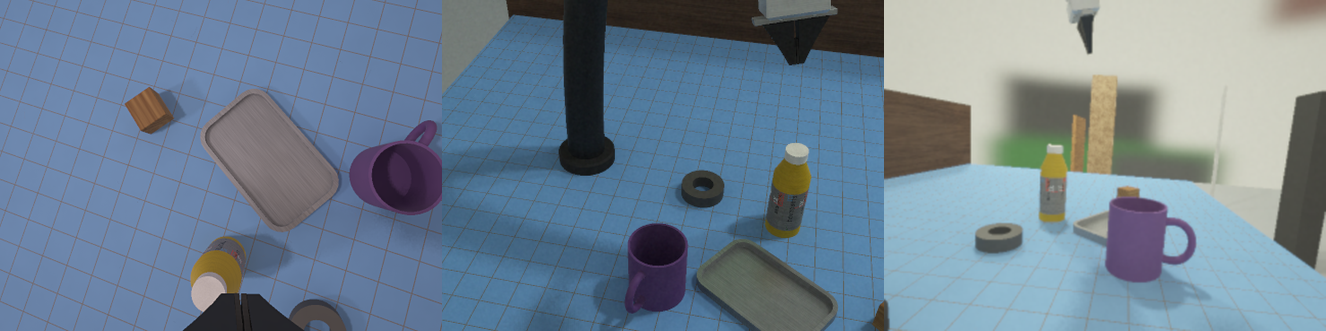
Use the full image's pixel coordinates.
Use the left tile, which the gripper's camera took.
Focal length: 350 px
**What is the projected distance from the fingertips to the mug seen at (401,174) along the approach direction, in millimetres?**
275 millimetres.

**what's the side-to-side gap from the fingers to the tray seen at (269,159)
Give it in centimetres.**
Right: 5.5 centimetres.

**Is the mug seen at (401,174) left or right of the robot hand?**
Right.

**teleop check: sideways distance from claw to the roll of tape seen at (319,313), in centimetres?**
Right: 10.6 centimetres.

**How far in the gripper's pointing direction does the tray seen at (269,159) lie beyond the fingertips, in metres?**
0.301 metres.

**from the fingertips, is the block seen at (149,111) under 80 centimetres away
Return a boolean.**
True

